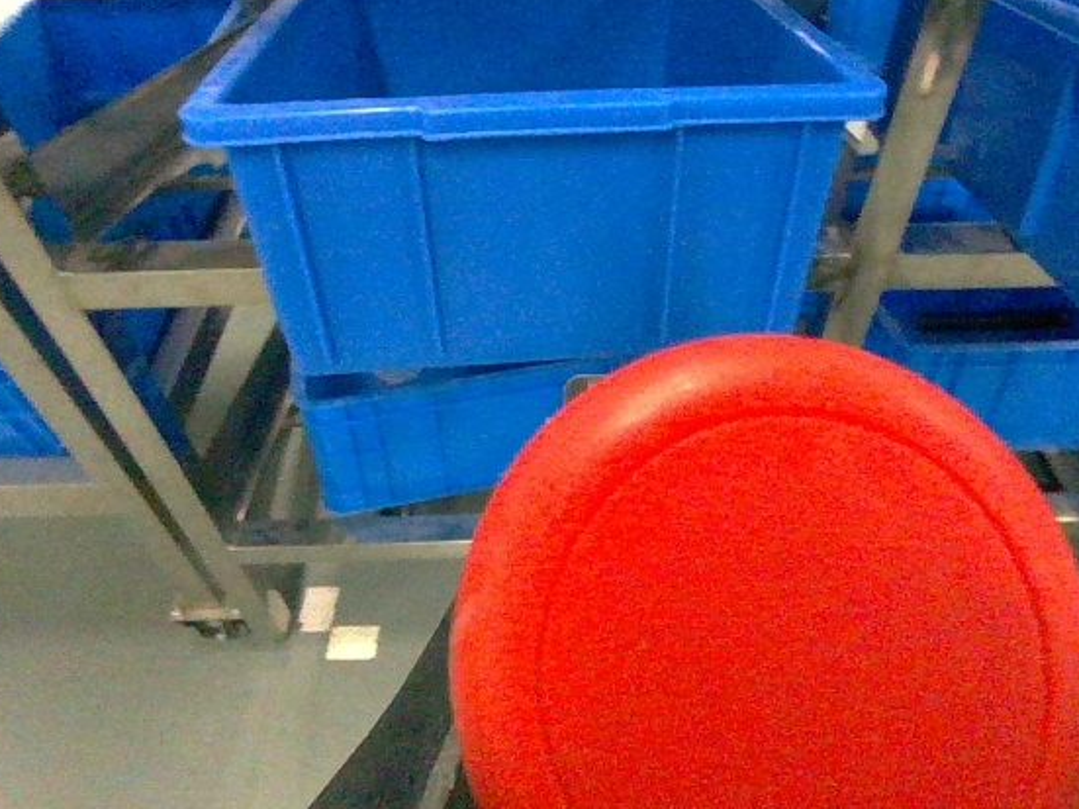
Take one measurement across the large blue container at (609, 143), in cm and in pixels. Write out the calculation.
True size ≈ 31.3 cm
Edge pixels: (232, 166), (838, 130)
Size in pixels = √((838 − 232)² + (166 − 130)²) = 607 px
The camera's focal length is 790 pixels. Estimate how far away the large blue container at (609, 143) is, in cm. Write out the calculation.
Depth = focal length × true size / size in pixels = 790 × 31.3 / 607 = 40.7 cm
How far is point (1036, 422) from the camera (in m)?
0.999
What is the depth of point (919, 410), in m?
0.067
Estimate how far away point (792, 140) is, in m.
0.414
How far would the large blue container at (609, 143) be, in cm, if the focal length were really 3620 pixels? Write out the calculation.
Depth = focal length × true size / size in pixels = 3620 × 31.3 / 607 = 186.7 cm
